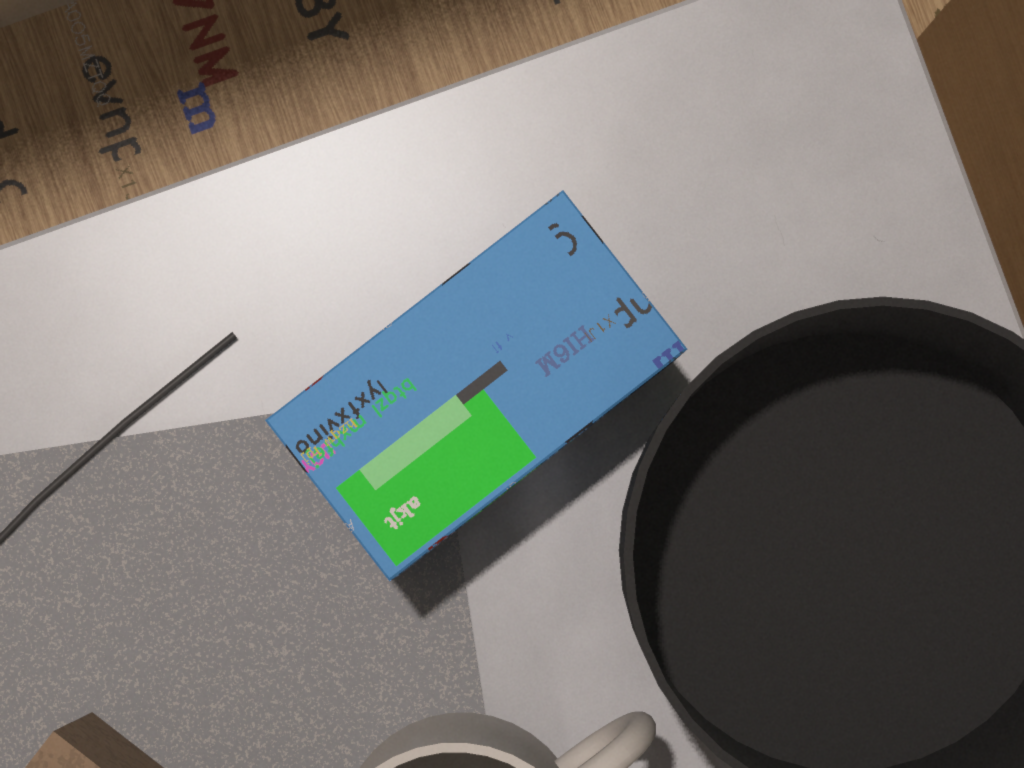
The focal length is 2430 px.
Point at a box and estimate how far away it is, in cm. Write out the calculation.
Pixel: (476, 385)
Opposite edges: (328, 500), (625, 270)
Size in pixels = √((625 - 328)² + (500 - 270)²) = 376 px
True size ≈ 12.6 cm
Depth = focal length · true size / size in pixels = 2430 · 12.6 / 376 = 81.4 cm
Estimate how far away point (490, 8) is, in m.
1.578
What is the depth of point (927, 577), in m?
0.883
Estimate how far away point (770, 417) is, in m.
0.886
